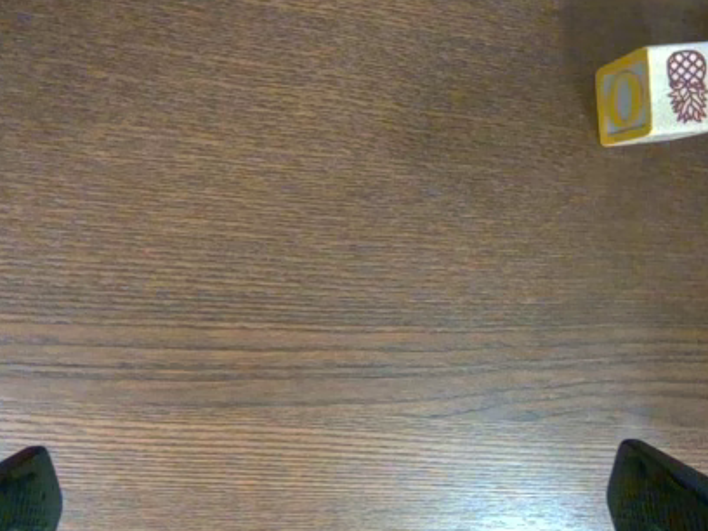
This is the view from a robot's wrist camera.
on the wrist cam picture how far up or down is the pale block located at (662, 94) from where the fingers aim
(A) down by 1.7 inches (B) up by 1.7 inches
B

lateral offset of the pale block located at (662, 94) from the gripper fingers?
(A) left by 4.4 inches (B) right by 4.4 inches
B

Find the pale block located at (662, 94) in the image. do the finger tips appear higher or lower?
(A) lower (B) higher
A

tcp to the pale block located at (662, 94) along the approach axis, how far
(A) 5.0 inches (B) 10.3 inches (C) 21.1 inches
A

